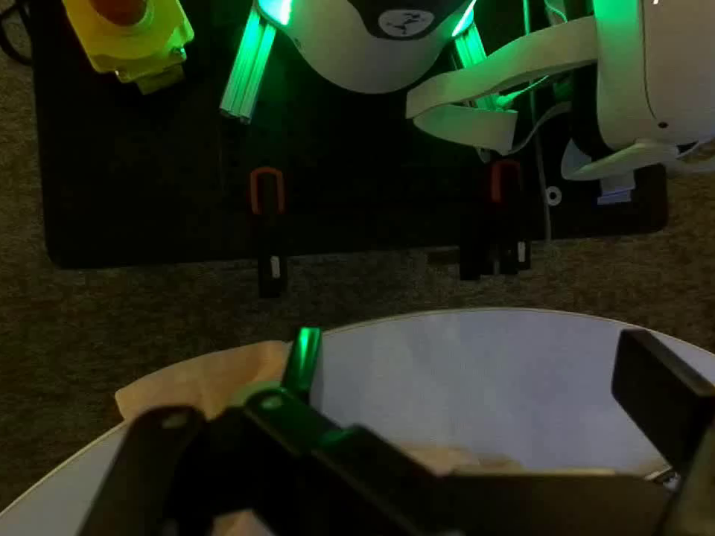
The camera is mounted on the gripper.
**How much distance separates the camera from the shirt @ (209, 376)?
(A) 51.2 cm (B) 24.3 cm**
A

**the depth at the surface at (257, 144)?
(A) 51.6 cm (B) 31.5 cm**
A

**Pick the farther one: the white headset @ (693, 74) or the surface at (556, 229).
(A) the white headset @ (693, 74) (B) the surface at (556, 229)**
B

**distance from the surface at (577, 423) to the shirt @ (209, 376)?
(A) 37.9 cm (B) 134.9 cm (C) 254.4 cm (D) 71.5 cm**
A

